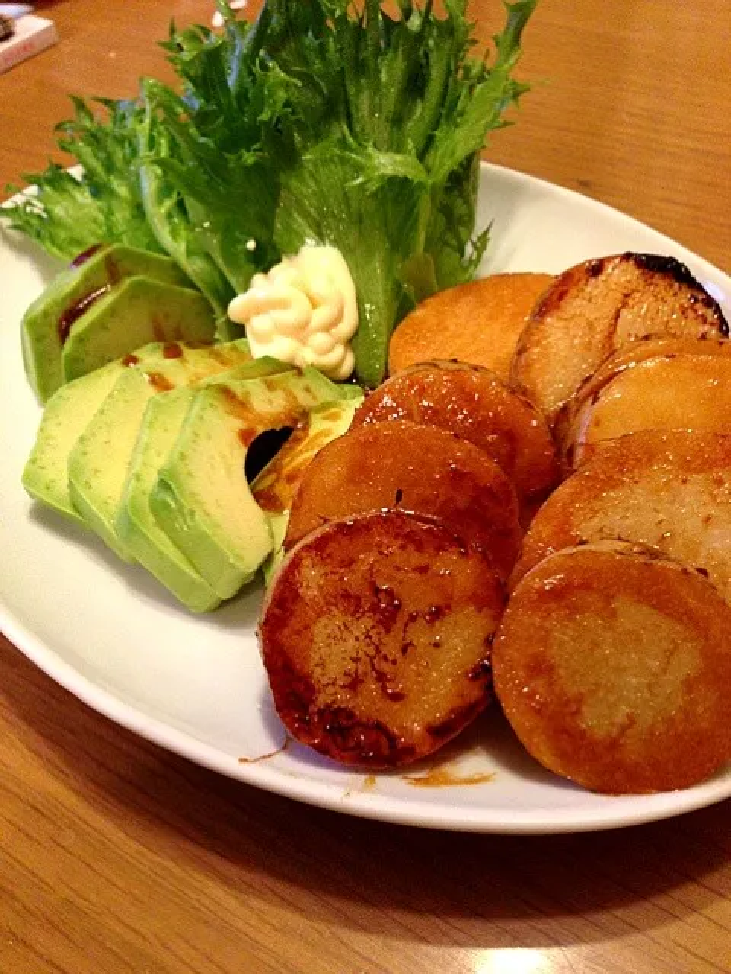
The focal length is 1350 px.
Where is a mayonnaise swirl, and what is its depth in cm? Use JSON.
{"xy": [302, 312], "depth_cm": 42.4}
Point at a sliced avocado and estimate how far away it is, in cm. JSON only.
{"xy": [143, 483], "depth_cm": 34.9}
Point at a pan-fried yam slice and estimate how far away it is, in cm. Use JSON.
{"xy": [381, 636], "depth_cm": 29.8}
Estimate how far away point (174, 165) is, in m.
0.417
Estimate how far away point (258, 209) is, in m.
0.431
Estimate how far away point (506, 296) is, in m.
0.432
